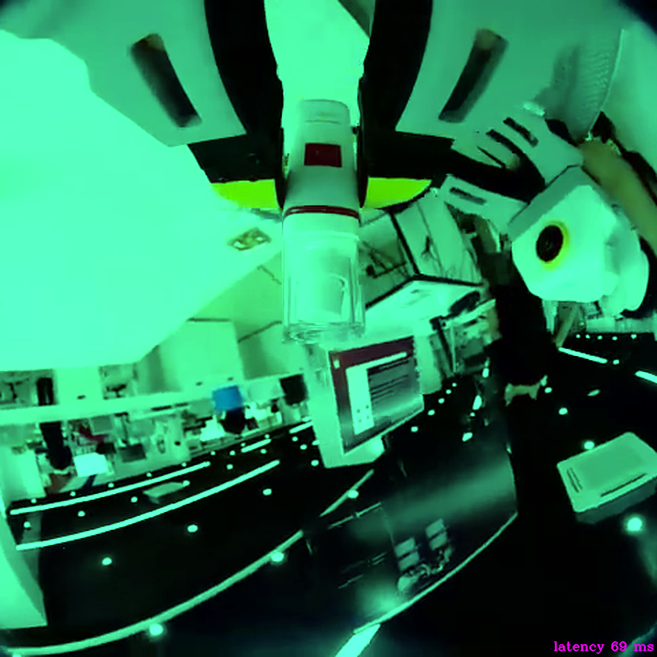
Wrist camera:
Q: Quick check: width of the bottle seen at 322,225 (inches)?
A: Approx. 1.1 inches.
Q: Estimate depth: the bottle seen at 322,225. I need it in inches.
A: Approx. 3.6 inches.
